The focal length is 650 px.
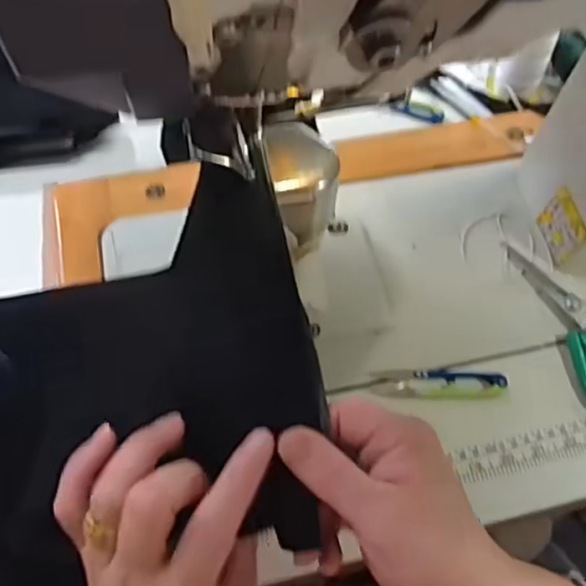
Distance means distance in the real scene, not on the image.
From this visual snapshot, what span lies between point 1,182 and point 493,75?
49.7cm

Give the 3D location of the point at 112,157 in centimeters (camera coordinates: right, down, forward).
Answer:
(-16.5, -12.9, 60.5)

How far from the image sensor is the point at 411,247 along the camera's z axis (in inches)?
21.04

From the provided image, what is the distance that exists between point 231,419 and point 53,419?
10.6cm

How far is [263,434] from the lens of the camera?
30.1 centimetres

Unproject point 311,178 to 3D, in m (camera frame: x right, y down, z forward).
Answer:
(0.012, -0.066, 0.358)

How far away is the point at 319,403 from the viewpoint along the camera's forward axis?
30.9 cm

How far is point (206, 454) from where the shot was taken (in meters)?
0.30

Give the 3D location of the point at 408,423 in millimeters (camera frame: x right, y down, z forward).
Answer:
(56, 60, 306)

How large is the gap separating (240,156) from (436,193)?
26.8 cm

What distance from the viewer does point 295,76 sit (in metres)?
0.27

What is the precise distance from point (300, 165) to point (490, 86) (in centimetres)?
39.4

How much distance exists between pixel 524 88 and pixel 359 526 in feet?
1.69

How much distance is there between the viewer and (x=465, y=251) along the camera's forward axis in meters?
0.54

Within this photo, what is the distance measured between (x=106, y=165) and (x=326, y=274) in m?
0.24

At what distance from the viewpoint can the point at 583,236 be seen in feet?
1.60

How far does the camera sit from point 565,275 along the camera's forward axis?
526 millimetres

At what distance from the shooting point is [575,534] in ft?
3.48
